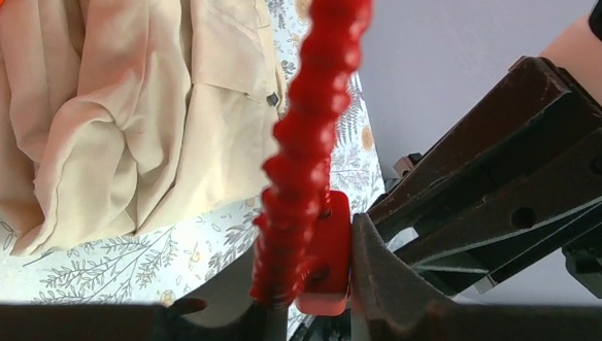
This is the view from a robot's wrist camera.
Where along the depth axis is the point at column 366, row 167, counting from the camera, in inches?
27.9 inches
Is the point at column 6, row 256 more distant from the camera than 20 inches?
no
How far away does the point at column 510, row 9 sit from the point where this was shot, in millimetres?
607 millimetres
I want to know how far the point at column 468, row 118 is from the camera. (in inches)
7.0 inches
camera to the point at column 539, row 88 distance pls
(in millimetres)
164 millimetres
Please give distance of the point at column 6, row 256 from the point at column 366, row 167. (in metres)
0.517 metres
